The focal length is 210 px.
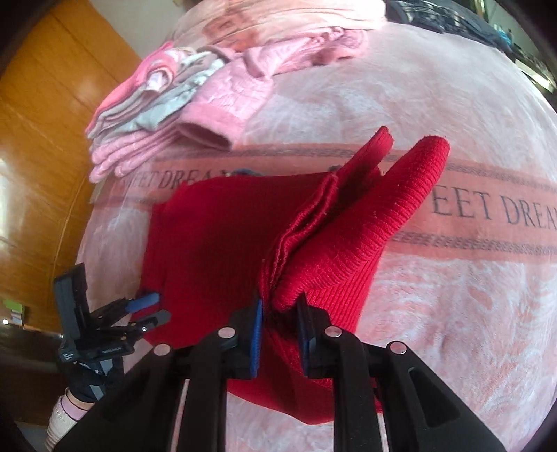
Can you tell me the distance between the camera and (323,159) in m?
0.270

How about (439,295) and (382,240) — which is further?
(439,295)

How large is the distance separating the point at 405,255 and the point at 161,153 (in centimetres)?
52.0

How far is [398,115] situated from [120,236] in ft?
1.925

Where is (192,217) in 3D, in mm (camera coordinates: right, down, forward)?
(-126, -29, 294)

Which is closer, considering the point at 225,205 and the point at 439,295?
the point at 439,295

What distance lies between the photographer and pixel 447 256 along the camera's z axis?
0.581ft

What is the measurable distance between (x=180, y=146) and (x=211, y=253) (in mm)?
297

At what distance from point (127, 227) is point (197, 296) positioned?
28.5 cm

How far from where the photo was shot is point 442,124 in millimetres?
225

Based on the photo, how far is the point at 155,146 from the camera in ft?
1.373

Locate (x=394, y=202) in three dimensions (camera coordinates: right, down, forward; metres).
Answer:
(0.061, -0.019, 0.100)

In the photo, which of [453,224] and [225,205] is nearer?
[453,224]

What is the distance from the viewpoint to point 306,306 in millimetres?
100

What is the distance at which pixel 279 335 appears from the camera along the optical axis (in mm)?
113

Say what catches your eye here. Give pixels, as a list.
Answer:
- wooden wardrobe (45, 138)

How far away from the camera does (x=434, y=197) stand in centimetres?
20.2

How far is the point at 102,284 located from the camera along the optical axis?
1.196 feet
